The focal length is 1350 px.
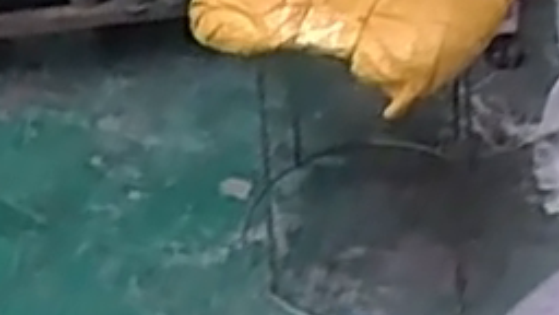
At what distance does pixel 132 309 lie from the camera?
1.74 m

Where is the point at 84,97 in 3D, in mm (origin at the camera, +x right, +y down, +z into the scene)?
(-297, -91, 2050)

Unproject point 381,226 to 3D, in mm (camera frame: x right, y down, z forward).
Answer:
(134, 91, 1799)

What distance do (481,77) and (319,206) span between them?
0.36 metres

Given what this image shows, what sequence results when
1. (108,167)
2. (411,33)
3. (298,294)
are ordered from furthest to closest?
(108,167)
(298,294)
(411,33)

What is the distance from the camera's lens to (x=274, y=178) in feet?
6.19

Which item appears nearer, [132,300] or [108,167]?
[132,300]

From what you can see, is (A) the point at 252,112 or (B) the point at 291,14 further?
(A) the point at 252,112

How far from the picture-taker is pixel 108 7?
2005mm

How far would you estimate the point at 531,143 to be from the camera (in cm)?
190.7

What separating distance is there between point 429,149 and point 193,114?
356mm

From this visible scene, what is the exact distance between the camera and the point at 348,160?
6.170 ft

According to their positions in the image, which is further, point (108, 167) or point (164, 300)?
point (108, 167)

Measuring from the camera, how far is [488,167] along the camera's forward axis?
1.89 metres

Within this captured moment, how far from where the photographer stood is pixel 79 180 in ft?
6.25

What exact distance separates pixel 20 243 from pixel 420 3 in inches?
27.20

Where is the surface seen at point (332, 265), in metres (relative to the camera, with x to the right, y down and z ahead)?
(0.069, 0.139, 1.752)

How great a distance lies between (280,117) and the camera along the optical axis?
204.0 cm

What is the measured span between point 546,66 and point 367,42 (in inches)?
26.53

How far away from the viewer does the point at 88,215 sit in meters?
1.86

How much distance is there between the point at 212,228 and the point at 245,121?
0.22m

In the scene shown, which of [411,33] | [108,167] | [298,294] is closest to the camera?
[411,33]

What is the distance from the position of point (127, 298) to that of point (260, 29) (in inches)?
18.37
